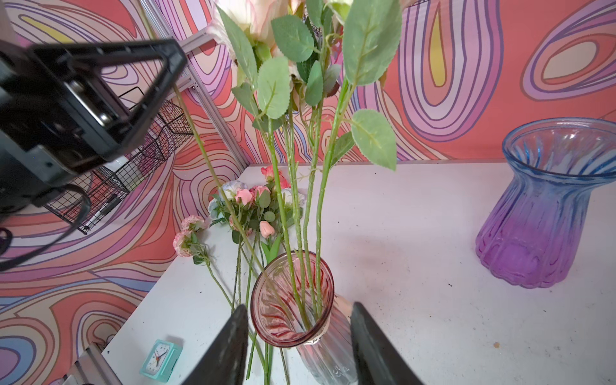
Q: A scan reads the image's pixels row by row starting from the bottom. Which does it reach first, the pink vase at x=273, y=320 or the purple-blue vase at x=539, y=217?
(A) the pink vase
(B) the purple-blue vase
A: A
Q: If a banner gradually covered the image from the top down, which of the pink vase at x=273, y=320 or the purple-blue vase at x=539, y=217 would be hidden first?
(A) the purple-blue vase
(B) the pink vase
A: A
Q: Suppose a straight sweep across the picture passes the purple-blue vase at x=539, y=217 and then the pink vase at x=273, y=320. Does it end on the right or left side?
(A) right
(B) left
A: B
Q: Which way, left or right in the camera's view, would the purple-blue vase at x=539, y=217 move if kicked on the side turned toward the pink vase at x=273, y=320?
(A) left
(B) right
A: B
